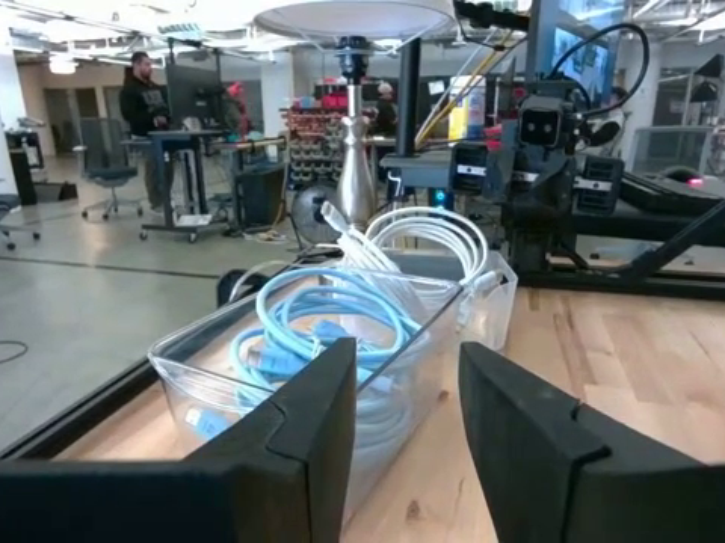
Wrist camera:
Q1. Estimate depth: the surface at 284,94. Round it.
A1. 167 in

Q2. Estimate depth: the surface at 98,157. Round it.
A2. 156 in

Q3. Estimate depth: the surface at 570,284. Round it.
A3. 24 in

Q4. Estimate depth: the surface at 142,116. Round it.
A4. 158 in

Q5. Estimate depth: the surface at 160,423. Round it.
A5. 15 in

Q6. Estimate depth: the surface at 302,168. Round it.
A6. 136 in

